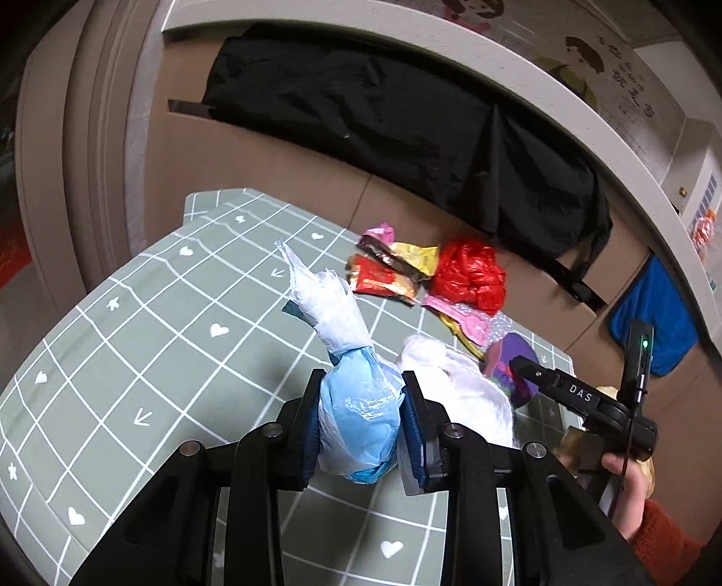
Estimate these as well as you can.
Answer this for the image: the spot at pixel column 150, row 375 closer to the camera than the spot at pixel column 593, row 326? Yes
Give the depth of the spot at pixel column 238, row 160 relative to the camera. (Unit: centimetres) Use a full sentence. The estimated depth of the spot at pixel column 238, row 160 from the camera is 37.4 centimeters.
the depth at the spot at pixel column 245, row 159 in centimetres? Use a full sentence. In camera coordinates, the spot at pixel column 245, row 159 has a depth of 37.2 centimeters.
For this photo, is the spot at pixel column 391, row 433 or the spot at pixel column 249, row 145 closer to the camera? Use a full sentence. From the camera's viewpoint, the closer of the spot at pixel column 391, row 433 and the spot at pixel column 249, row 145 is the spot at pixel column 391, row 433.
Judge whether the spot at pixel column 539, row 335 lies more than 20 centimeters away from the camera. Yes
